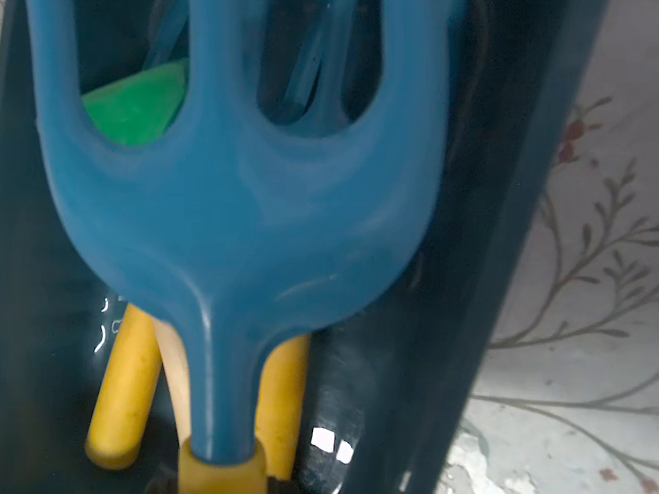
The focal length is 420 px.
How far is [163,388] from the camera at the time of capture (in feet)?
0.599

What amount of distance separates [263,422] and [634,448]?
11.3 centimetres

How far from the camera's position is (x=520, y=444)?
0.158 metres

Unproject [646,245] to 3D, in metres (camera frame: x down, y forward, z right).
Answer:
(0.000, 0.152, 0.089)

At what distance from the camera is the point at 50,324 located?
16.1cm

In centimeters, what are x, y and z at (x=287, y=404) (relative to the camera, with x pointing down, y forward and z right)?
(5.4, 15.5, -1.6)

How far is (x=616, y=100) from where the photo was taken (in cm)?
15.3

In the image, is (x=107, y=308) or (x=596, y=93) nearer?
(x=596, y=93)

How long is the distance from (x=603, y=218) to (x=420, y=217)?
96mm

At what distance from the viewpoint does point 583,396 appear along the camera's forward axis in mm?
155

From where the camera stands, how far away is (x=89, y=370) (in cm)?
18.2

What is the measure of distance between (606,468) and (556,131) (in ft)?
0.365

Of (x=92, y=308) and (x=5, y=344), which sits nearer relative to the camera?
(x=5, y=344)

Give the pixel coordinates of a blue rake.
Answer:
(235, 213)

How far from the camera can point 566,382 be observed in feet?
0.511

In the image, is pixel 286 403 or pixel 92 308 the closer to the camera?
pixel 286 403

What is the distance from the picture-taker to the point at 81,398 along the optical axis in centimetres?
17.7

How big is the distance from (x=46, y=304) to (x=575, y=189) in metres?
0.198
